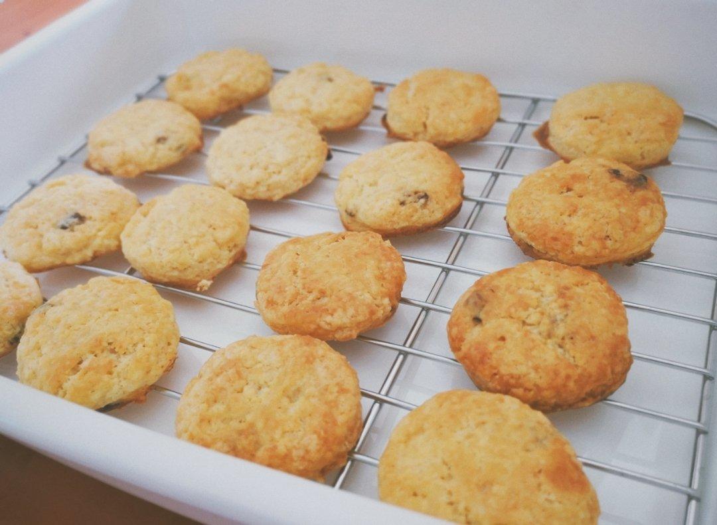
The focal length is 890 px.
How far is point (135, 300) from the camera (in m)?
0.30
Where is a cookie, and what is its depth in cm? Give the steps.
Pixel: (543, 335)
Edges: (451, 318), (629, 351)
Size in the image = sqrt((629 - 451)^2 + (351 - 318)^2) = 181 px
Real size: about 5.5 cm
Distance from the camera = focal length * real size / size in the image = 890 * 5.5 / 181 = 27.0 cm
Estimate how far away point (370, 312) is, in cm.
28.6
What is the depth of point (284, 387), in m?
0.27
